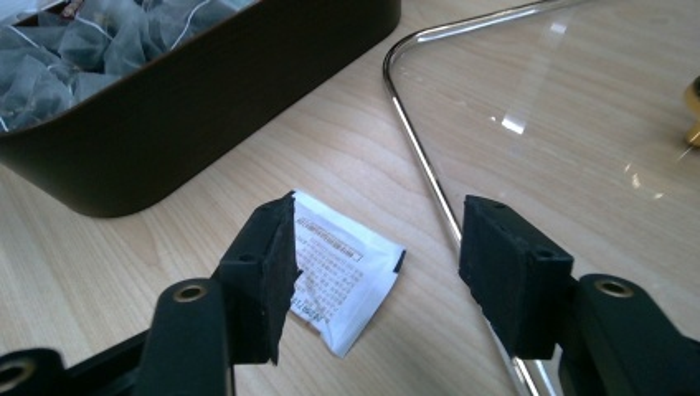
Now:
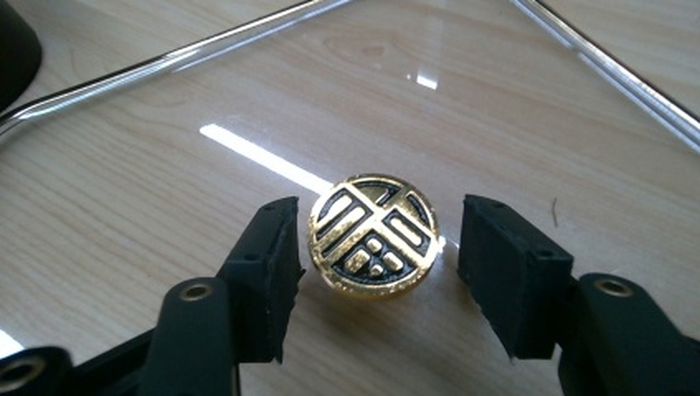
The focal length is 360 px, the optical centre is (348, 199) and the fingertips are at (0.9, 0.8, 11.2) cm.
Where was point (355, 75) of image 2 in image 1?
[648, 35]
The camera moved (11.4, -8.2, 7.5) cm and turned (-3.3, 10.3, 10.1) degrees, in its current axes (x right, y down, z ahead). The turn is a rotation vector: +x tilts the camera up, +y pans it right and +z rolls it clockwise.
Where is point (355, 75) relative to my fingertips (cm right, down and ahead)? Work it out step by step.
In image 1: (648, 35)
Lens distortion: small
With the camera's turn undone = (648, 35) rotated by (3.3, -10.3, -10.1) degrees = (528, -11)
Shift in x = 528 − 355 = 173 px
Pixels from centre = 528 − 348 = 180 px
Depth = (focal length × move right − pixels from centre × move ahead) / shift = (360 × 11.4 − 180 × 7.5) / 173 = (4104 − 1350) / 173 = 2754 / 173 = 15.9 cm
Right of the camera = (x − centre x) × depth / focal length = (355 − 348) × 15.9 / 360 = 0.3 cm
Down from the camera = (y − centre y) × depth / focal length = (75 − 199) × 15.9 / 360 = -5.5 cm
Offset = (right, down, depth) − fingertips = (0.3, -5.5, 15.9) − (0.9, 0.8, 11.2) = (-0.6, -6.3, 4.7) cm
Between the fingers? no
